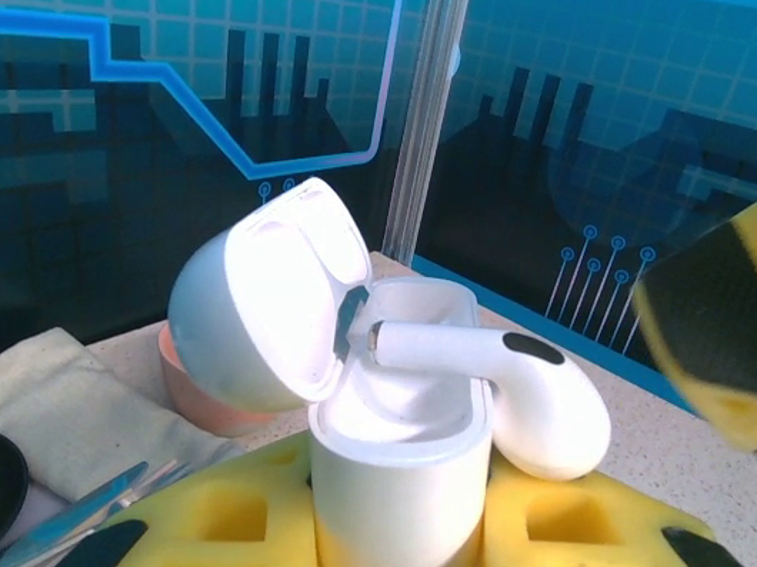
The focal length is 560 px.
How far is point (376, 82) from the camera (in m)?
0.72
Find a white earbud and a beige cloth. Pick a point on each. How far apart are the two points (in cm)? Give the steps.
White earbud: pixel (552, 429), depth ≈ 6.6 cm
Beige cloth: pixel (82, 426), depth ≈ 40.7 cm
Difference across the image ≈ 27.0 cm
Depth difference = 40.7 - 6.6 = 34.1 cm
Straight-line distance = √(difference across the image² + depth difference²) = √(27.0² + 34.1²) = 43.5 cm
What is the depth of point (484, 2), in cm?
71.6
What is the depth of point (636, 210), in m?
0.66
